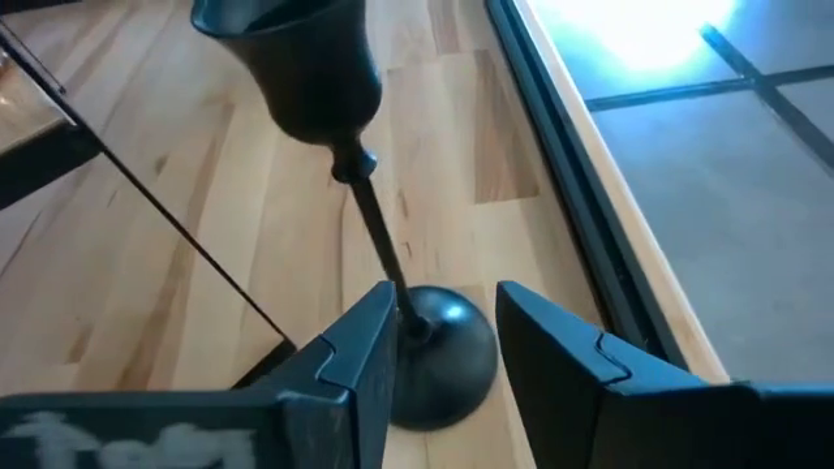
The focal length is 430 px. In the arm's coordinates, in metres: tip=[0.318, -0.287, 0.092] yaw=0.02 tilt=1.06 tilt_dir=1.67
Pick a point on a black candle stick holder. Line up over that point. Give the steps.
Black candle stick holder: at (296, 39)
Going straight down, the gripper lands at: (471, 417)
Error right in the picture ≈ -0.020 m
Error up in the picture ≈ 0.009 m
Picture right, in the arm's axes = (cos(yaw), sin(yaw)) = (cos(0.02), sin(0.02)) = (1.000, 0.020)
Picture up, in the arm's axes = (-sin(yaw), cos(yaw)) = (-0.020, 1.000)
Move = error right × picture right + error up × picture up = -0.020 × (1.000, 0.020) + 0.009 × (-0.020, 1.000) = (-0.020, 0.009) m
New position = tip + move = (0.318, -0.287) + (-0.020, 0.009) = (0.298, -0.278) m
Length of the move = √((-0.020)² + 0.009²) = 0.022 m
Lined up to begin with (within 0.02 m)? 0.022 ≥ 0.02, so no
